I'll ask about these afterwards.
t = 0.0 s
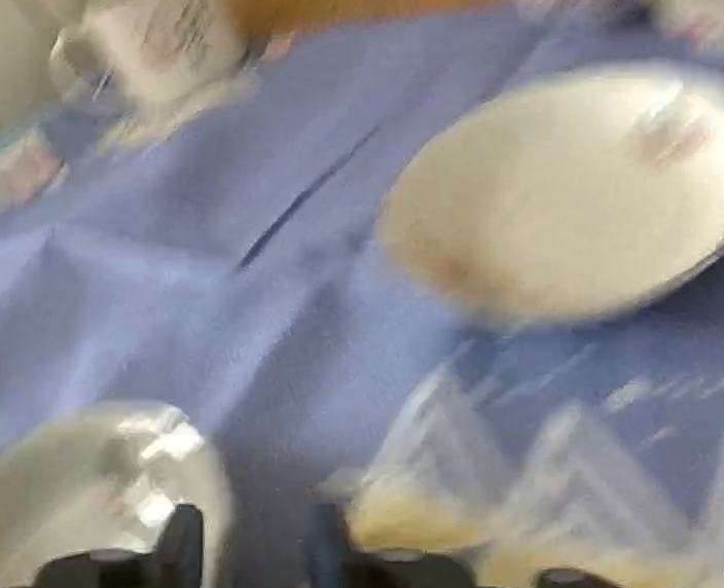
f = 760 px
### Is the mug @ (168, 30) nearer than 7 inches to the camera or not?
No

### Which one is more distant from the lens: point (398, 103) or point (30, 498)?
Point (398, 103)

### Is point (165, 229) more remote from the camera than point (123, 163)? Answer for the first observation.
No

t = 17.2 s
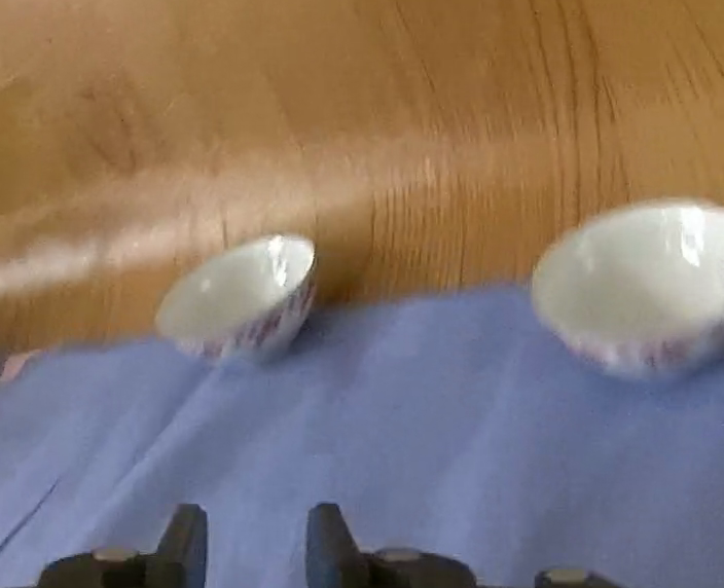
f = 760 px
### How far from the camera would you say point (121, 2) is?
16.0 inches

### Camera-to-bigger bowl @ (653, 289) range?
11.3 inches

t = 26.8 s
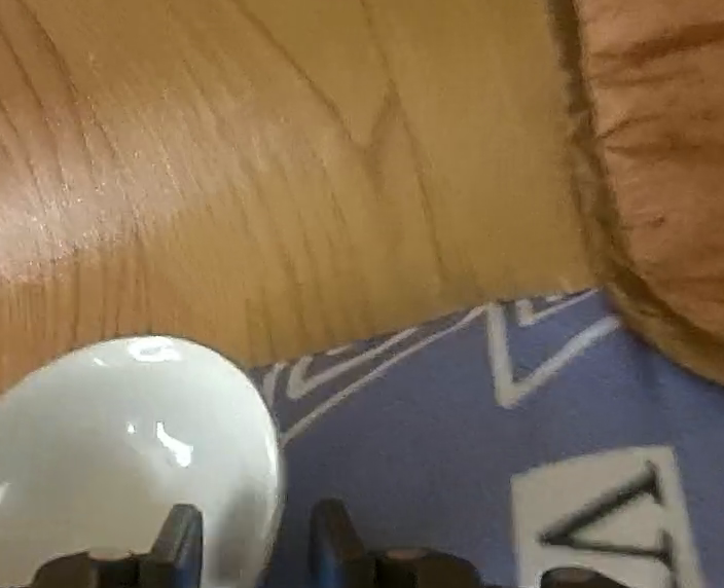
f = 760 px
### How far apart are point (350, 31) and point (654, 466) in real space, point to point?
5.4 inches

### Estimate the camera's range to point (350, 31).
8.1 inches

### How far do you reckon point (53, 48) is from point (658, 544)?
8.0 inches

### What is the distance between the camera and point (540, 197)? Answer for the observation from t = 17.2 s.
15.0 inches

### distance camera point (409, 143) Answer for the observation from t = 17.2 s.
16.1 inches

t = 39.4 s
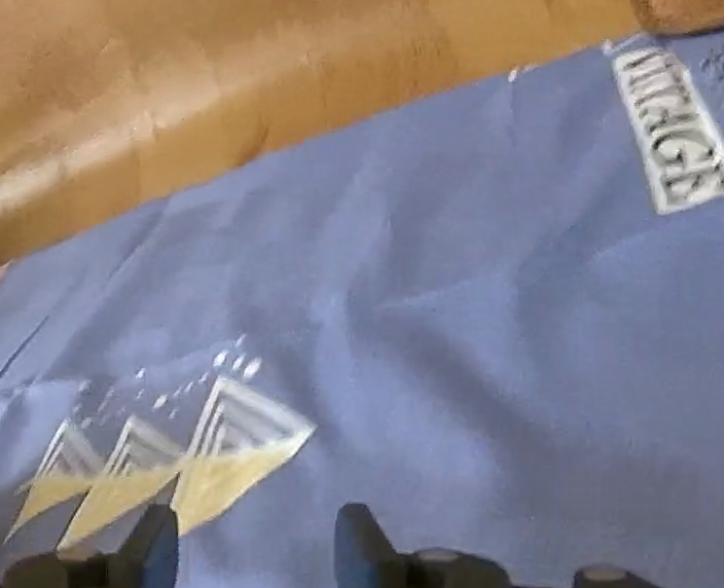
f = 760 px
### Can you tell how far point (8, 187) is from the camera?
25.3 inches

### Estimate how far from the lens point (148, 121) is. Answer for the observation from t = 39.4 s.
23.2 inches

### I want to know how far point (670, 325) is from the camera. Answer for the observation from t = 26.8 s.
6.7 inches

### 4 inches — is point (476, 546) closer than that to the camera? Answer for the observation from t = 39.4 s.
No

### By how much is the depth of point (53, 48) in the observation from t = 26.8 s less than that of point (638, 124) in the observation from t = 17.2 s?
6.0 inches

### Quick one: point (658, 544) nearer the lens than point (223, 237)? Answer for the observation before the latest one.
Yes

